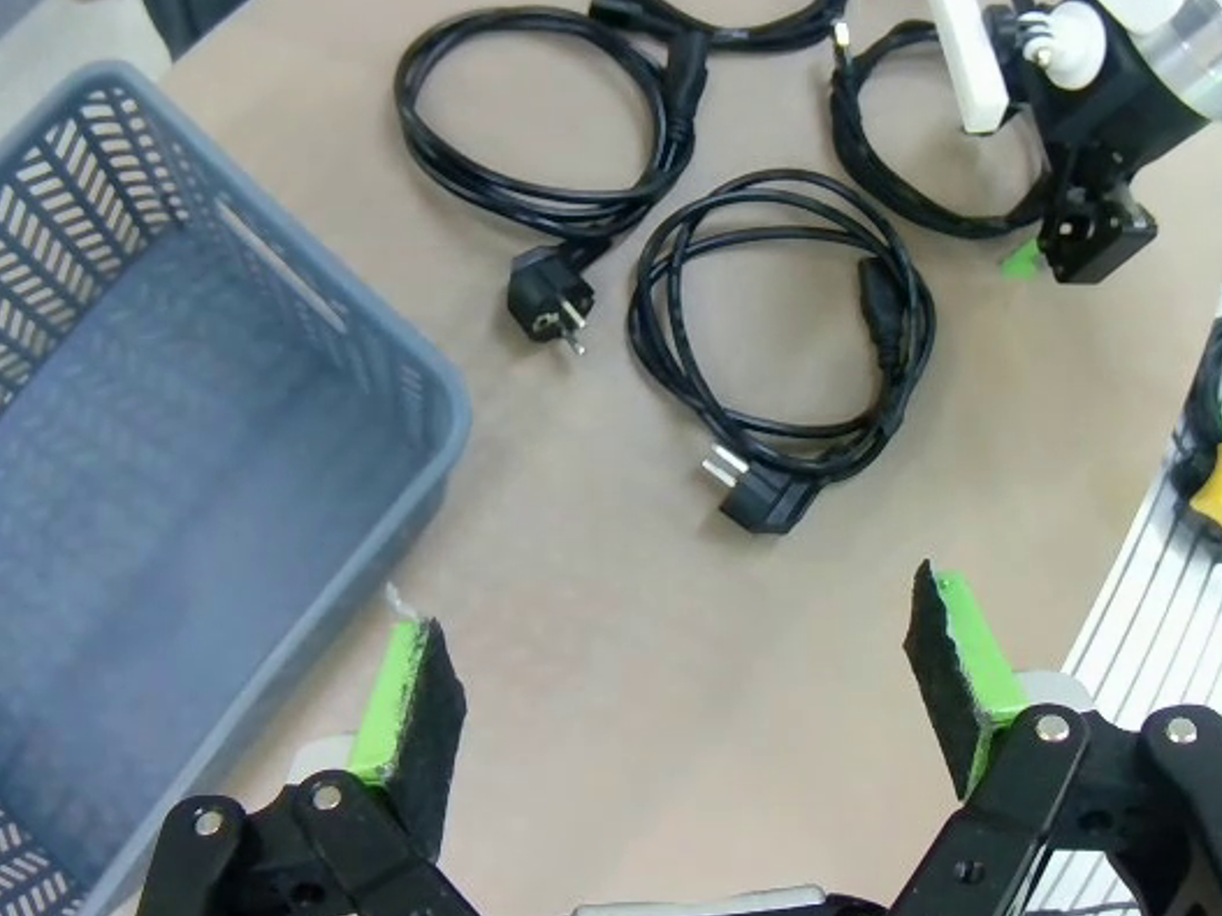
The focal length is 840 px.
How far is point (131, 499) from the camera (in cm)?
32.7
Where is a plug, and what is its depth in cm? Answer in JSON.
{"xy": [548, 300], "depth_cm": 37.2}
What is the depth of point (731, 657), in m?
0.38
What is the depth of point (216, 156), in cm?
25.2
